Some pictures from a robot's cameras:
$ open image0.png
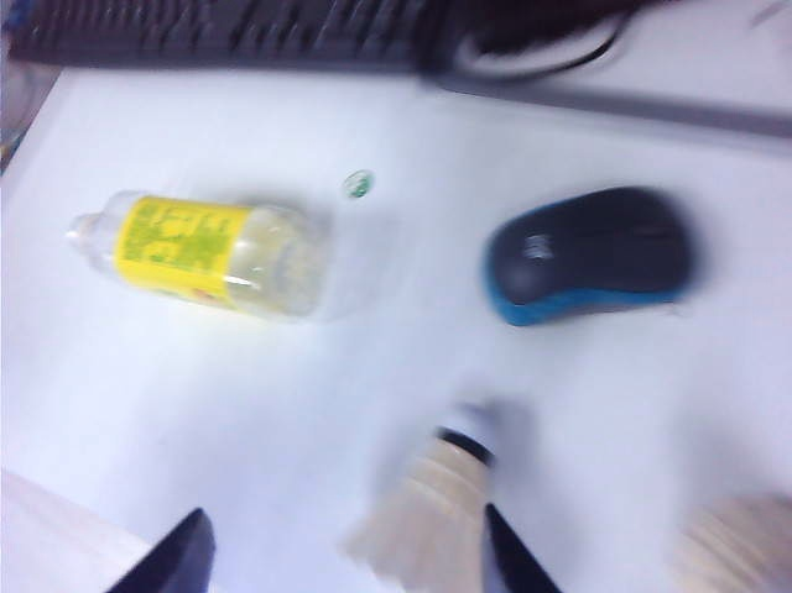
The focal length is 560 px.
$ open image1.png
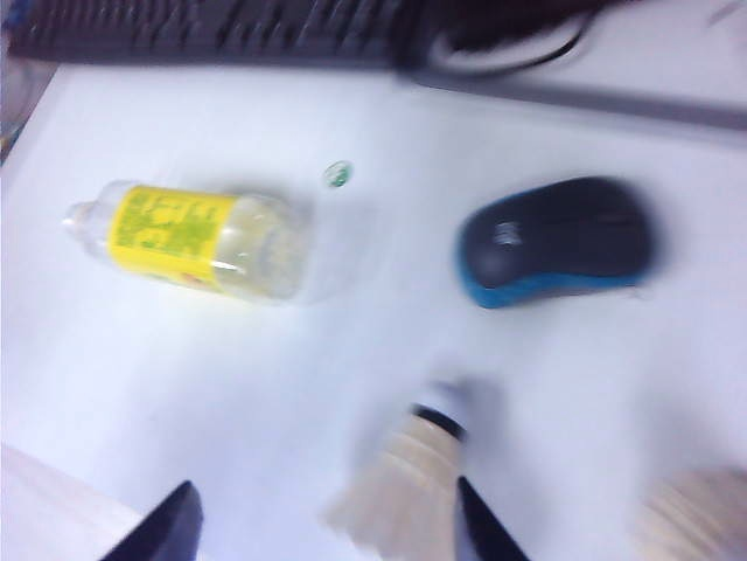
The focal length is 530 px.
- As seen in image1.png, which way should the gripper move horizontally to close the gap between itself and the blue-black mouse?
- right
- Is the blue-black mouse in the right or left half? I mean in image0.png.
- right
